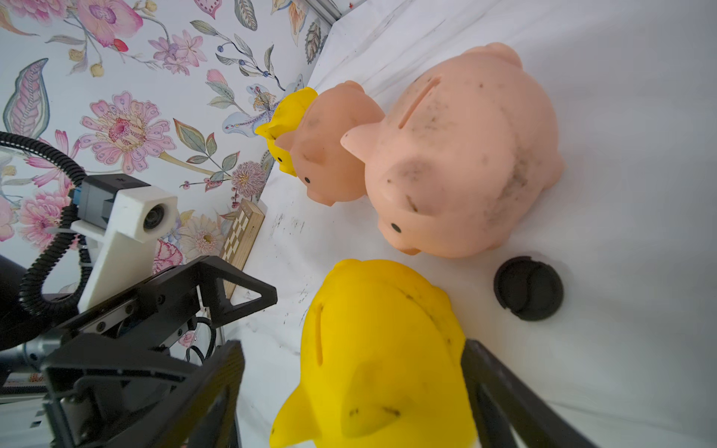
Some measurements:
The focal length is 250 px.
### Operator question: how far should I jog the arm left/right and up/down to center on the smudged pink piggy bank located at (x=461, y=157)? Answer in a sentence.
You'd go 51 millimeters right and 58 millimeters up.

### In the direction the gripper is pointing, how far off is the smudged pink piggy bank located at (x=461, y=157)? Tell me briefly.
Estimated 54 millimeters.

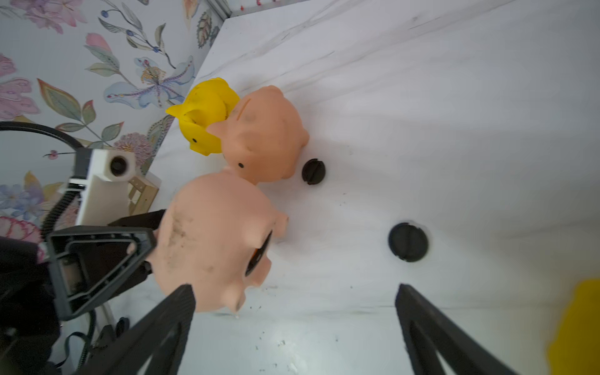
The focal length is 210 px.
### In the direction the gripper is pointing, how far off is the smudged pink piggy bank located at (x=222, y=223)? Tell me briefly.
Estimated 68 millimeters.

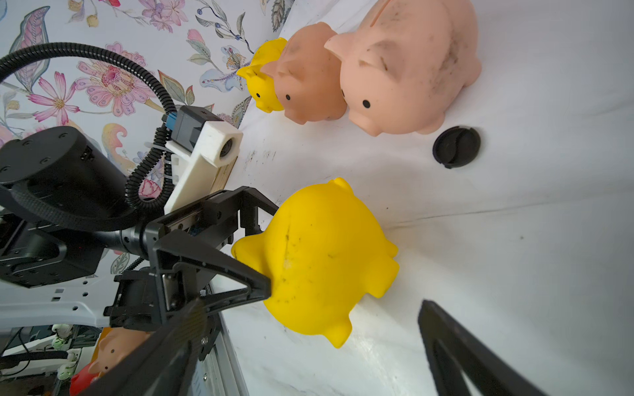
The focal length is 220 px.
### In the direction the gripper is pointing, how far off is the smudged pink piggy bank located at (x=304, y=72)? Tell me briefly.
Estimated 229 millimeters.

